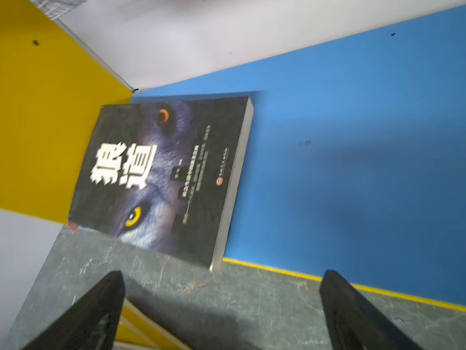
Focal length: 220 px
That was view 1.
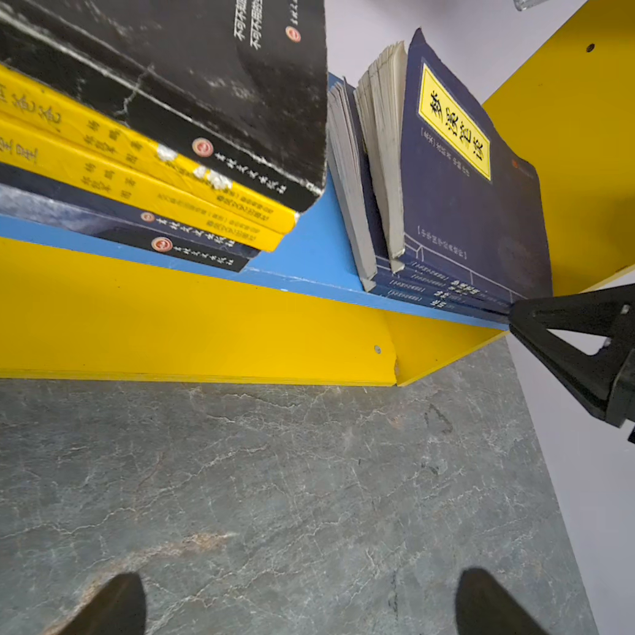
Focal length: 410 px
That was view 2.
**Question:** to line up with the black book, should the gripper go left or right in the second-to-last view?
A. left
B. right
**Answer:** A. left

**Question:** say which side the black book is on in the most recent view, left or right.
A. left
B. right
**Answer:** A. left

